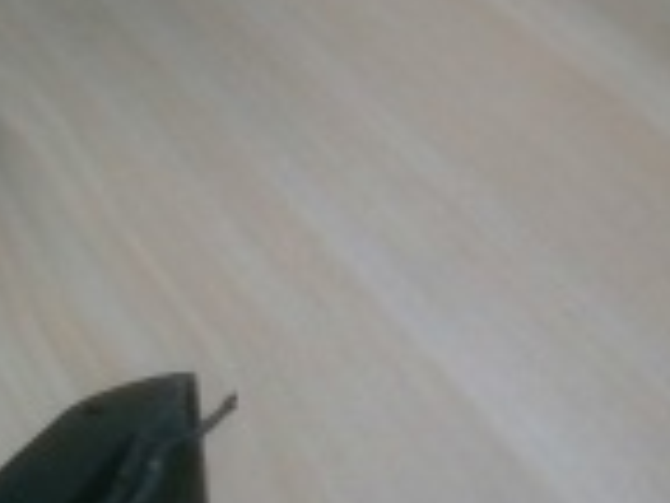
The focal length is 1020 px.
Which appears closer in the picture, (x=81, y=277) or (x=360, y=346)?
(x=360, y=346)

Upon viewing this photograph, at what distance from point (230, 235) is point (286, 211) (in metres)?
0.014

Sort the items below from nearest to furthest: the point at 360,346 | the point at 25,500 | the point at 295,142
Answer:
the point at 25,500 → the point at 360,346 → the point at 295,142

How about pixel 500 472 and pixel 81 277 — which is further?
pixel 81 277

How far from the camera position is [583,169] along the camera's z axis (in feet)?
0.761

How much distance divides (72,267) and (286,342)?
57 millimetres

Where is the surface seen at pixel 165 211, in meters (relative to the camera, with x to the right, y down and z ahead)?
(-0.038, -0.009, 0.248)

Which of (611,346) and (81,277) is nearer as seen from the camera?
(611,346)

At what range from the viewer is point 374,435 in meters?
0.197

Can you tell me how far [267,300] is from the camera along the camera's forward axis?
0.738 feet

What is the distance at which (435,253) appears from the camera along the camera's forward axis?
8.83 inches

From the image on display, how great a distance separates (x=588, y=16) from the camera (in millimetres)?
267

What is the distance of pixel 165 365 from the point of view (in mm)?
218

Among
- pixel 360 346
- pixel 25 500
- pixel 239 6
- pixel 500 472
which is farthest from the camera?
pixel 239 6

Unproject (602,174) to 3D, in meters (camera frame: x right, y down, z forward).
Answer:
(0.062, -0.018, 0.230)

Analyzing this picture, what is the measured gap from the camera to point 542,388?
0.196m

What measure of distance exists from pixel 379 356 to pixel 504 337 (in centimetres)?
2.6

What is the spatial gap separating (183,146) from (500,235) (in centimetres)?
8.5

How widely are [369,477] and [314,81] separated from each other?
11.7cm

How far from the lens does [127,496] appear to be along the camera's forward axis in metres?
0.081

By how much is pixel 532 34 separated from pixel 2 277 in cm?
14.3

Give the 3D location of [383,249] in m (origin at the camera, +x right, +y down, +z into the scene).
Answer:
(0.012, 0.000, 0.228)

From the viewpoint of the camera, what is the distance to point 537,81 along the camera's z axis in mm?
255
